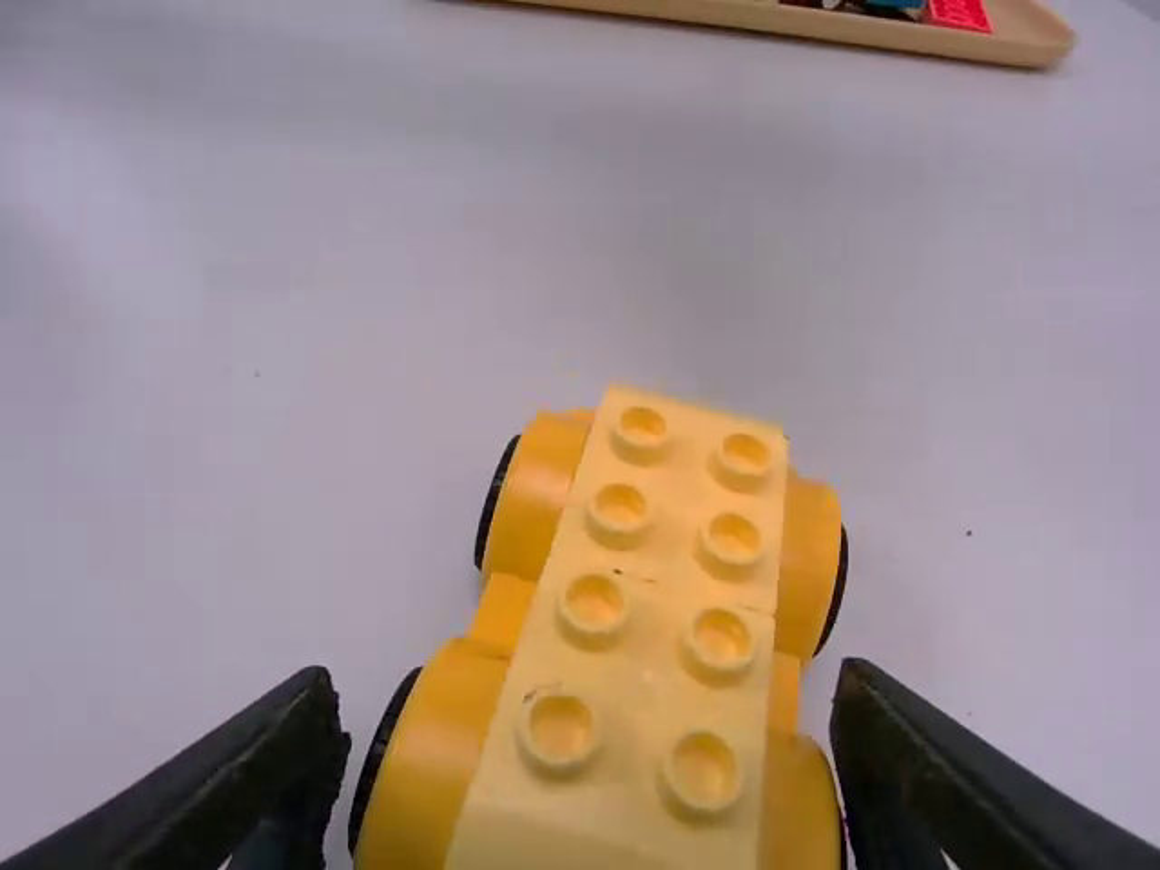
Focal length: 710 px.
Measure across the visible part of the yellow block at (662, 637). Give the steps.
Real size ≈ 3.2 cm
Edges: (522, 627), (773, 646)
Size in pixels = sqrt((773 - 522)^2 + (646 - 627)^2) = 252 px
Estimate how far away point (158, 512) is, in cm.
14.0
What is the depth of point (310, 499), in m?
0.146
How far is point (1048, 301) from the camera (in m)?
0.231
